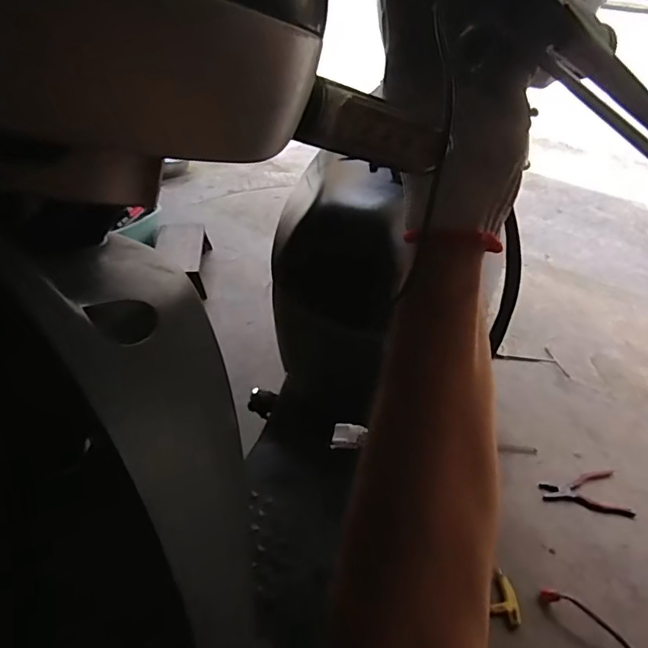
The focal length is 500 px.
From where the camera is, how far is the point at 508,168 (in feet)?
0.786

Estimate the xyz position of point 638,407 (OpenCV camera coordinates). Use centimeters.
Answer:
(94.3, 24.9, 144.5)

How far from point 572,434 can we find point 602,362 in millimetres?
464

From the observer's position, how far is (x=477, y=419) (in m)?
0.263

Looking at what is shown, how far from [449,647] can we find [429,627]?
0.045 ft

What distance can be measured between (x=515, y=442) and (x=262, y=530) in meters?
0.748

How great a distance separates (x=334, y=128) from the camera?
18.4 cm

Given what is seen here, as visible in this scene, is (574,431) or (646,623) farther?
(574,431)

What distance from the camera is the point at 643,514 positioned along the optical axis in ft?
3.560

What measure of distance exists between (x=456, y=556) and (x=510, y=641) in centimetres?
81.5

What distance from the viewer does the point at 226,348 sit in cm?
158.7

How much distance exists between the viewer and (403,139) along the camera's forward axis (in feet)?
0.651

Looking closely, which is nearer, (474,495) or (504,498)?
(474,495)

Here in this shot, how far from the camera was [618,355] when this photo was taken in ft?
5.449

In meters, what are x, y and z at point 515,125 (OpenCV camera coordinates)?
(0.093, -0.097, 0.235)

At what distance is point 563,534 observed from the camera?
103.9cm

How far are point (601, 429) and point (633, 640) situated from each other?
0.544 m

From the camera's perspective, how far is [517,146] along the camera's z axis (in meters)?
0.239

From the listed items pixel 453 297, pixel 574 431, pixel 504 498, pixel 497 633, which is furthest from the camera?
pixel 574 431

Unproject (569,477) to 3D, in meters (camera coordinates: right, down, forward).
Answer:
(0.581, 0.360, 1.152)

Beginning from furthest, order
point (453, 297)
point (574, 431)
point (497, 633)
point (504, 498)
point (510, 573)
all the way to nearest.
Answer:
1. point (574, 431)
2. point (504, 498)
3. point (510, 573)
4. point (497, 633)
5. point (453, 297)

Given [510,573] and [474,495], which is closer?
[474,495]

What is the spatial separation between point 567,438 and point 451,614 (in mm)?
1150
